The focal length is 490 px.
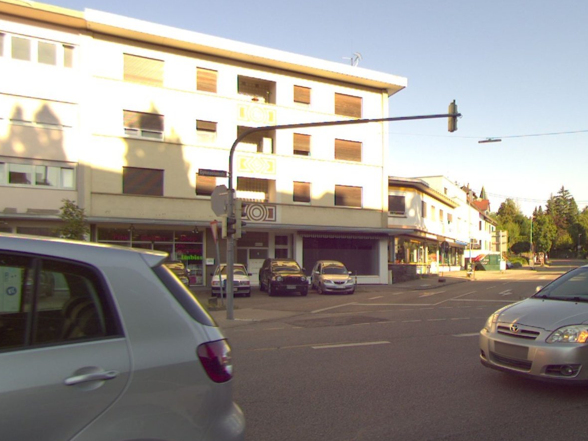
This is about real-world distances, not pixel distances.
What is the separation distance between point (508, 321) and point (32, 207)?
24.3m

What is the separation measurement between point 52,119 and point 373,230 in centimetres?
1782

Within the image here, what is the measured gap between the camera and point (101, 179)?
25961 millimetres

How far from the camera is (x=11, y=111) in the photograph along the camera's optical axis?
25.1 metres

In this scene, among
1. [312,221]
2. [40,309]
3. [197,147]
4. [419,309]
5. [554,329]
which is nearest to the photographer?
[40,309]

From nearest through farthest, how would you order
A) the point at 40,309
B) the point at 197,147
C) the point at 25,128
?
the point at 40,309, the point at 25,128, the point at 197,147

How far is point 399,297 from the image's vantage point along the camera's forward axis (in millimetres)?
18730

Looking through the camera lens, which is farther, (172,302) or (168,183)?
(168,183)

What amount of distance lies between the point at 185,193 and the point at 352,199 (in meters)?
9.98

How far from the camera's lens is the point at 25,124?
82.3 feet

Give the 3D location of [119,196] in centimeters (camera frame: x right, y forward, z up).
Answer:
(-852, 2614, 106)

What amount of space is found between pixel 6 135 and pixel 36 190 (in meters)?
2.61

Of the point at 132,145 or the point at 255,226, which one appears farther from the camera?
the point at 255,226

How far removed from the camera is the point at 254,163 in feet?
94.2

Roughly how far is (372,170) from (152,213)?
13.4 meters

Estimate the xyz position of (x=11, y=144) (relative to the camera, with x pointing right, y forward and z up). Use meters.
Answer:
(-12.64, 24.82, 3.26)

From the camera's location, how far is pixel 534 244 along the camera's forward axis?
236 feet

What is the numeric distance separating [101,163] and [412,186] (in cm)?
2185

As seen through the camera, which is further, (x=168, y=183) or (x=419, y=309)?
(x=168, y=183)

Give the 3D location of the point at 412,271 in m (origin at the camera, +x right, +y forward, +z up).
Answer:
(9.07, 36.40, -3.71)

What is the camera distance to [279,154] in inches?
1151

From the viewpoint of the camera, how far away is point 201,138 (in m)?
32.1

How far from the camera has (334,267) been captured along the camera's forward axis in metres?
25.9
